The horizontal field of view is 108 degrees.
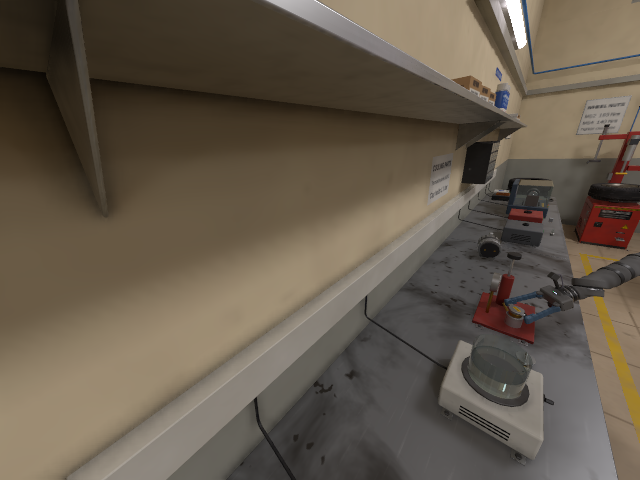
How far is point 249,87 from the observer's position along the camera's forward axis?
1.149 ft

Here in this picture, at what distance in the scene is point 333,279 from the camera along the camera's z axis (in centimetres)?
76.0

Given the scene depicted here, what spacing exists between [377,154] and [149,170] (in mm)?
675

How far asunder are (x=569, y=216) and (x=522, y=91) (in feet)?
8.189

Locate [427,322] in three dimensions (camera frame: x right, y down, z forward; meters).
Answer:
(0.466, 0.358, 1.023)

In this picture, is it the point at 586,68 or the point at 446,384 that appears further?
the point at 586,68

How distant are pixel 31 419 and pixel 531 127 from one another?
6.410 m

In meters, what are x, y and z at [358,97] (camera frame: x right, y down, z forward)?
(0.077, -0.284, 0.471)

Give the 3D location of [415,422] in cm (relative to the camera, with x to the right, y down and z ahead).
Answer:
(26.8, 51.2, 66.2)

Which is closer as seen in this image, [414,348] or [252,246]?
[252,246]

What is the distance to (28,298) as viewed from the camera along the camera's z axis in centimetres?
27.4

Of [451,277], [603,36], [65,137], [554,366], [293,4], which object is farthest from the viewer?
[603,36]

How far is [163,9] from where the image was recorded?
0.496ft

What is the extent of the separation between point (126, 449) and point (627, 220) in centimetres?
556.3

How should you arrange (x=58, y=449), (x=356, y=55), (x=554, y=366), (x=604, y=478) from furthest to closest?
(x=554, y=366), (x=604, y=478), (x=58, y=449), (x=356, y=55)

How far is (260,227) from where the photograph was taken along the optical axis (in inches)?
19.75

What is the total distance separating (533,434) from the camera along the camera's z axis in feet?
1.806

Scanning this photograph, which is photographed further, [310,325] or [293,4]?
[310,325]

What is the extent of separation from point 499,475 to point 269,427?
572 millimetres

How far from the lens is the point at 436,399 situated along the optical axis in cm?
71.8

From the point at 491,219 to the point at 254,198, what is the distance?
2.513 m

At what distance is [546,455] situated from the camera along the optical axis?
57.9 centimetres

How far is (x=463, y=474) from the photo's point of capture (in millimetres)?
554
